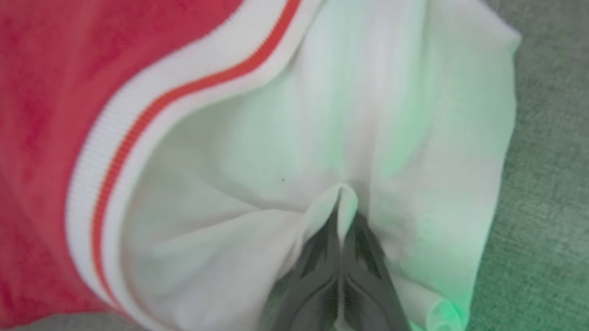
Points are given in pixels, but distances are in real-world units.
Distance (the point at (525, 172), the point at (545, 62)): 2.5 cm
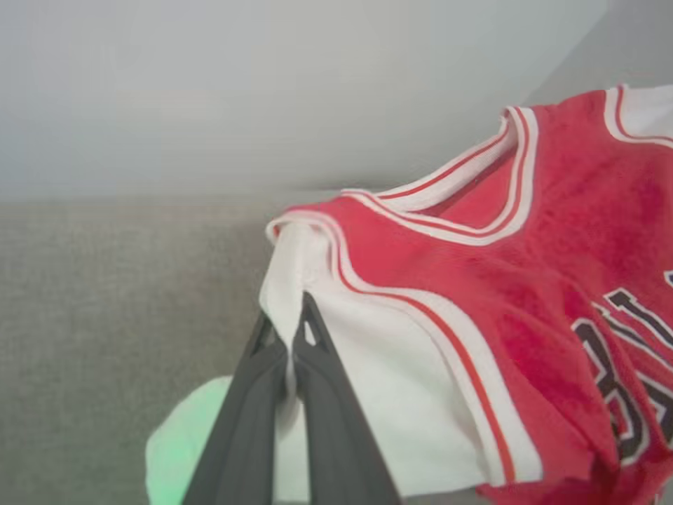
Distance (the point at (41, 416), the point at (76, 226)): 10.8 cm
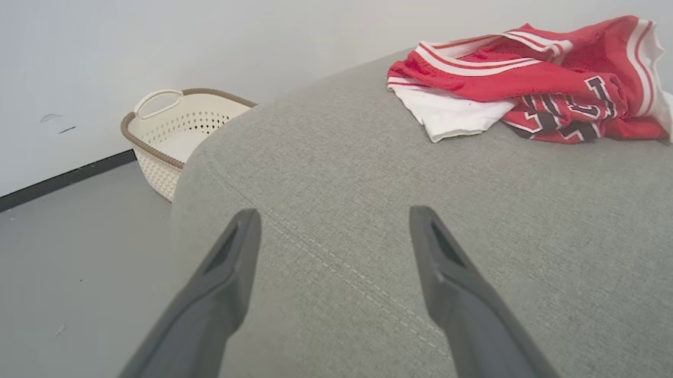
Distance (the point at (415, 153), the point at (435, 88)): 11.0 cm
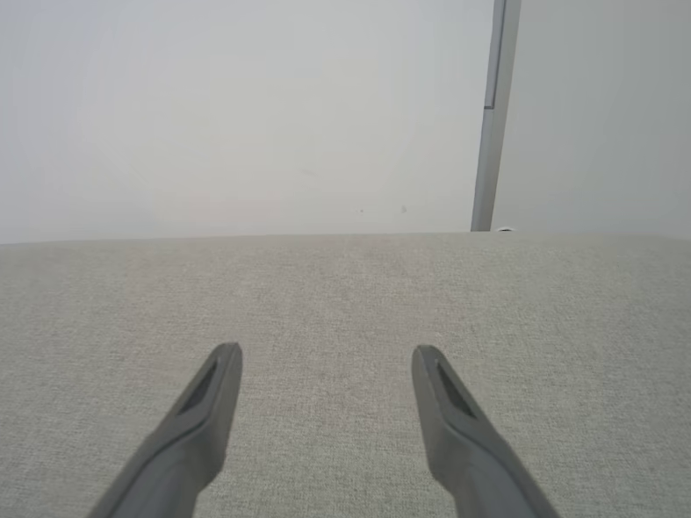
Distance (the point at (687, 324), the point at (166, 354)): 35.9 cm
